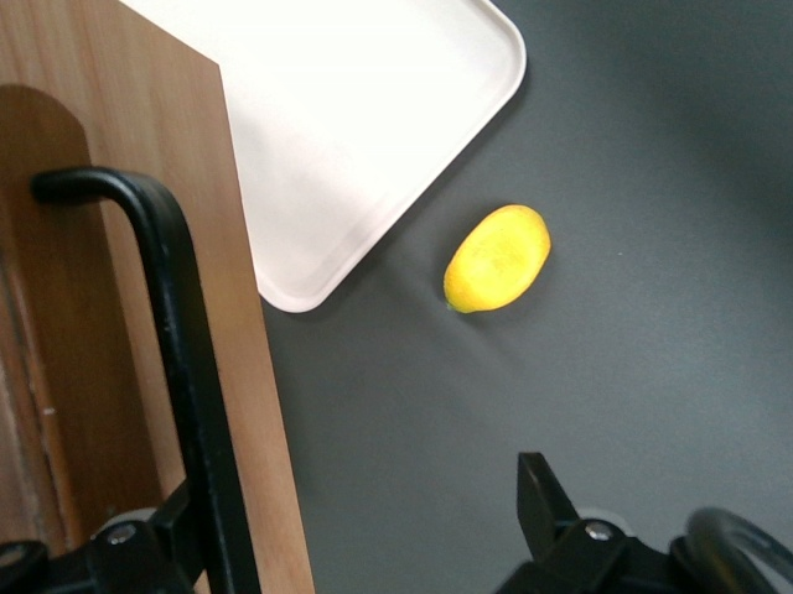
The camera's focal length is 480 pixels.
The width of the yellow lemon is 55 mm.
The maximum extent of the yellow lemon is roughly 88 mm.
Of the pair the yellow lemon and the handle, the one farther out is the yellow lemon.
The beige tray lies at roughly 360 mm from the camera.
